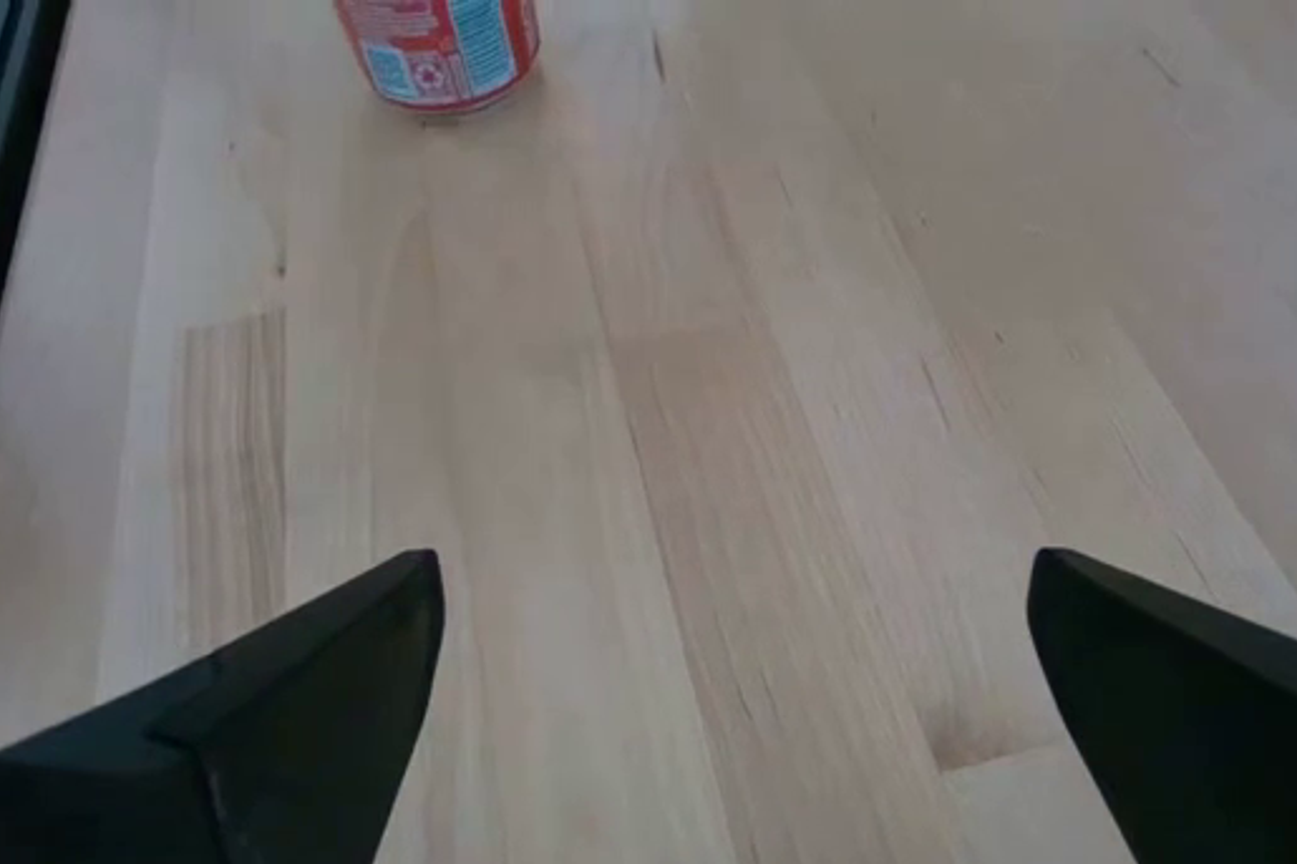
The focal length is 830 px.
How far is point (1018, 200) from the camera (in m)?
0.256
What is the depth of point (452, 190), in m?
0.276
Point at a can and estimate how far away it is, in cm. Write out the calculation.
Position in the image: (444, 51)
Endpoints: (358, 56), (535, 56)
Apparent size = 535 − 358 = 177 px
Physical size ≈ 6.0 cm
Distance = focal length × physical size / apparent size = 830 × 6.0 / 177 = 28.1 cm
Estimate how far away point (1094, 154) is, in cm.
26.3
